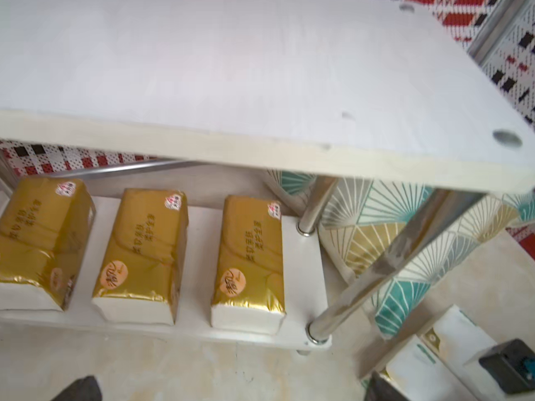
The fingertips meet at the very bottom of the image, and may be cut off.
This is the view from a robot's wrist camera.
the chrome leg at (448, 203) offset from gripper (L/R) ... right by 13 cm
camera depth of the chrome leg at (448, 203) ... 16 cm
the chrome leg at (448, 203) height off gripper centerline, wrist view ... up by 3 cm
